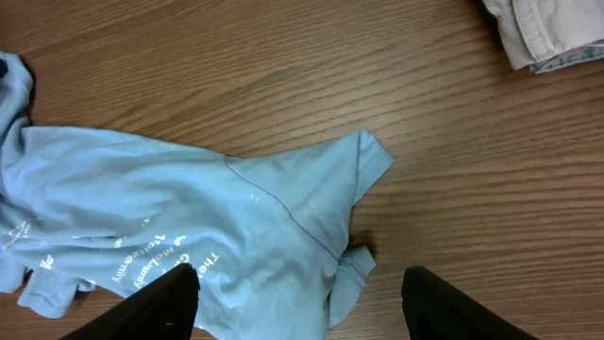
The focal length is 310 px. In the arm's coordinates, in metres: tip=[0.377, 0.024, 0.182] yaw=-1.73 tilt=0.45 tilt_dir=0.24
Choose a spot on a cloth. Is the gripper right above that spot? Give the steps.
Cloth: pixel (126, 204)
Going straight down, the gripper lands at: (337, 207)
Error right in the image: about -0.199 m
Error up in the image: about -0.004 m
Image right, in the arm's axes = (cos(yaw), sin(yaw)) = (cos(-1.73), sin(-1.73)) = (-0.159, -0.987)
Image up, in the arm's axes = (-sin(yaw), cos(yaw)) = (0.987, -0.159)
Move = error right * image right + error up * image up = -0.199 * (-0.159, -0.987) + (-0.004) * (0.987, -0.159) = (0.028, 0.197) m
Goal = tip + move = (0.377, 0.024) + (0.028, 0.197) = (0.405, 0.221) m
Length of the move = sqrt(0.028^2 + 0.197^2) = 0.199 m
Lined up (within 0.02 m)? 0.199 >= 0.02, so no
